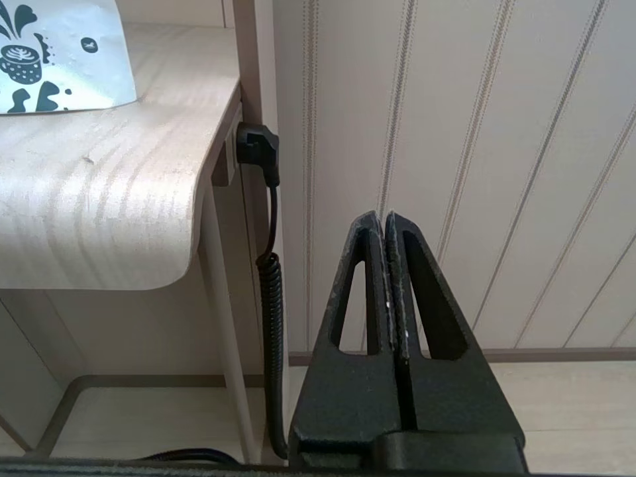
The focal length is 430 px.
**Question:** How far does the camera sit from pixel (576,268)? No need to be exact. Reply in plain English.
**Answer:** It's about 72 cm away.

**Question:** How far does the camera sit from pixel (78,201)? No need to be exact. Reply in plain English.
**Answer:** It's about 25 cm away.

**Question:** How far does the camera sit from the printed bag at pixel (20,55)? No need to be exact. Reply in plain English.
**Answer:** It's about 30 cm away.

**Question:** How far does the camera sit from pixel (421,42)? No need to be exact. Reply in plain English.
**Answer:** It's about 49 cm away.

